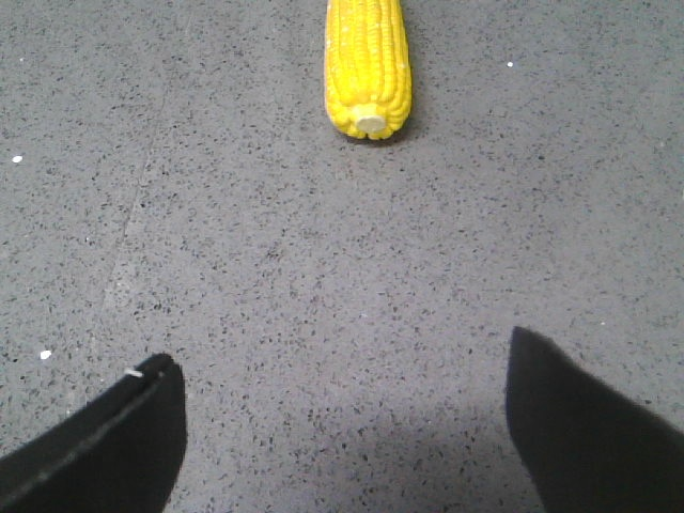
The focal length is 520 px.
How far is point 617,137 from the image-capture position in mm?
321

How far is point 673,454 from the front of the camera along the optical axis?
71mm

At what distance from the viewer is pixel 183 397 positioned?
0.383ft

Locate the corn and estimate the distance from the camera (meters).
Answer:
(368, 66), 0.295 meters

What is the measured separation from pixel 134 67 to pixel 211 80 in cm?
5.5

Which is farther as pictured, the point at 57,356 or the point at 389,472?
the point at 57,356

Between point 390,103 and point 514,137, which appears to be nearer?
point 390,103

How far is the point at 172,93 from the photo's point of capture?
13.69 inches

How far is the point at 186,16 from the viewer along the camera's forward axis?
15.29 inches

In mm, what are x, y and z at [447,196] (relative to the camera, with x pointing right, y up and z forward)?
(62, 28, 302)

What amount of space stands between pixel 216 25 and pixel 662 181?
1.018 ft

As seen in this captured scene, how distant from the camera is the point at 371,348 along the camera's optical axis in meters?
0.256

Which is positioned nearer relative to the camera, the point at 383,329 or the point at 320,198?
the point at 383,329

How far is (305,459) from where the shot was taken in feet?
0.759

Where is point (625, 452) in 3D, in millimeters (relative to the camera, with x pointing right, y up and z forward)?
(40, -29, 73)

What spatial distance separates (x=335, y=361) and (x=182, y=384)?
0.468ft

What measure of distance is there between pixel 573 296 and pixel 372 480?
0.135 metres

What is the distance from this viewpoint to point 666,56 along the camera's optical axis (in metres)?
0.357
